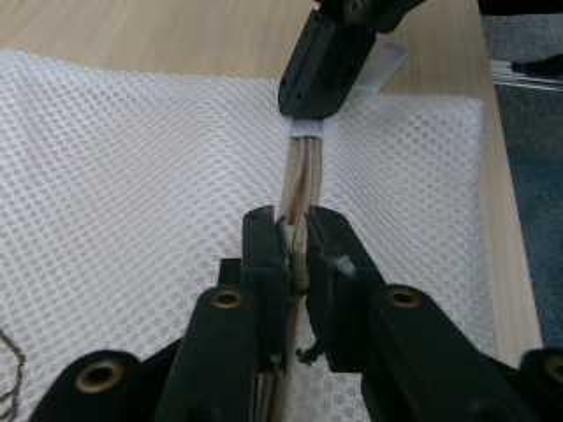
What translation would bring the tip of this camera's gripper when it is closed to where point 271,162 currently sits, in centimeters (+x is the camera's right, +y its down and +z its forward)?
(-0.7, -2.7, 4.2)

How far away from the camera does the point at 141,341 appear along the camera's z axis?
12.2 cm

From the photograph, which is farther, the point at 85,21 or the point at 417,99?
the point at 85,21

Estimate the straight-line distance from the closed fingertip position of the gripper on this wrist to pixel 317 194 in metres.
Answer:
0.040

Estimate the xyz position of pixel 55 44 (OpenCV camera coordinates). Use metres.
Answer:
(-0.120, -0.088, 0.194)

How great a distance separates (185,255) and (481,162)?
129 mm

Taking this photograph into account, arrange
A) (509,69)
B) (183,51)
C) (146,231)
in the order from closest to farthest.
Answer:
(146,231) → (183,51) → (509,69)

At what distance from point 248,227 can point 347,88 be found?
89 mm

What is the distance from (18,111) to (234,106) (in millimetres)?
96

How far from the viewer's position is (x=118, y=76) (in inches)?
7.00

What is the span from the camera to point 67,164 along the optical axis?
154mm

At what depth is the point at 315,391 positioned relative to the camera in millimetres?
97

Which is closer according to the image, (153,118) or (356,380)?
(356,380)

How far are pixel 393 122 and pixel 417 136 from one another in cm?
1.2

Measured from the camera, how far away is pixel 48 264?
13.3 cm

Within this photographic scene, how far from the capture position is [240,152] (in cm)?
15.8

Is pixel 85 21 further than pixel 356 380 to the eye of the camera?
Yes

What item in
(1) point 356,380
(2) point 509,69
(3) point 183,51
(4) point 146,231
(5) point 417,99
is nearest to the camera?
(1) point 356,380

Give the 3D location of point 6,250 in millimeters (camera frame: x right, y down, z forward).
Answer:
(-102, 15, 134)

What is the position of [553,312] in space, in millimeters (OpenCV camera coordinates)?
(136, 51, 197)

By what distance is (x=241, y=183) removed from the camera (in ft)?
0.497

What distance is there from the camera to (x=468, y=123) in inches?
6.24

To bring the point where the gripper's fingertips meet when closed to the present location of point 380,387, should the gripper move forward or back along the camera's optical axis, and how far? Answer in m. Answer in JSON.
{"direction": "back", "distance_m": 0.045}

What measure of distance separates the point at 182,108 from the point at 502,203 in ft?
0.463

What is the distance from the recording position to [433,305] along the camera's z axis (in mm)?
68

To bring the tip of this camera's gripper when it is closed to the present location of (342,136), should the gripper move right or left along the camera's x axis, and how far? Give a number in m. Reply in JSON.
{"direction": "right", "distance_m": 0.022}

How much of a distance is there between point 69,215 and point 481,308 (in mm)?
153
